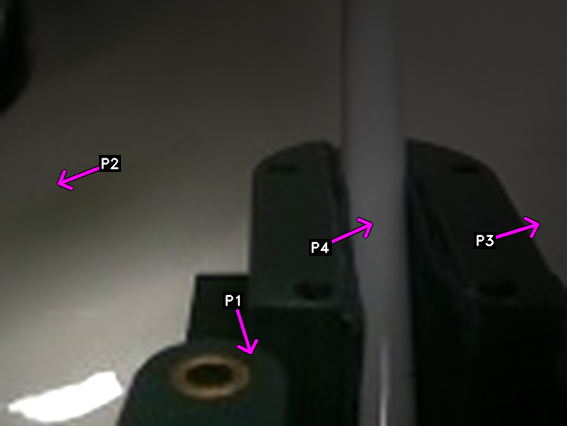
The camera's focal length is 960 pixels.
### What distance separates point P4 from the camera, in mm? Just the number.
95

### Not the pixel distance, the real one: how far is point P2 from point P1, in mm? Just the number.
63

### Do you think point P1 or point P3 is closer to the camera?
point P1

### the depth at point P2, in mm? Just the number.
128

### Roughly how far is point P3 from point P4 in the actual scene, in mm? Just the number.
34

